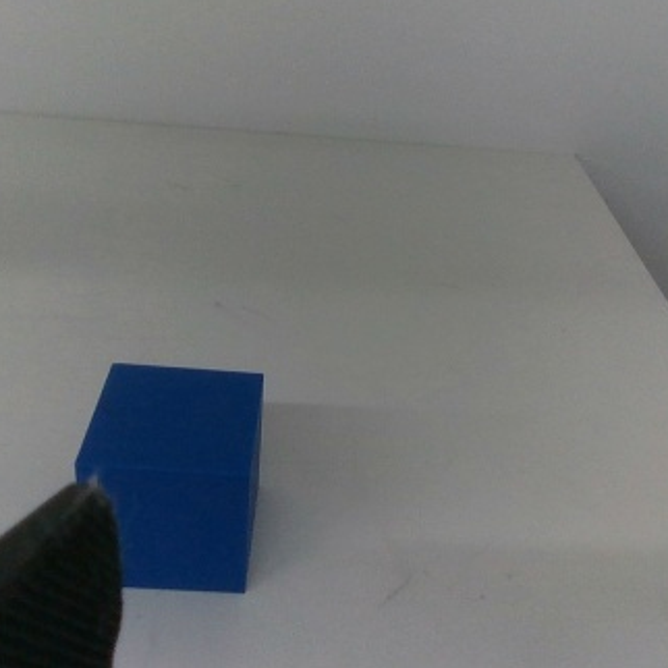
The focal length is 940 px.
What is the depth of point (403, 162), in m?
0.63
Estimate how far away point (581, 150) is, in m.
0.67
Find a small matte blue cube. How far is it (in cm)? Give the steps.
Pixel: (173, 440)
Edges: (158, 588), (173, 368)
Apparent span = sqrt((173 - 158)^2 + (588 - 368)^2) = 221 px
True span: about 6.9 cm
Distance from the camera = focal length * true span / apparent span = 940 * 6.9 / 221 = 29.3 cm
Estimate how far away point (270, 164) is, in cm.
60.5
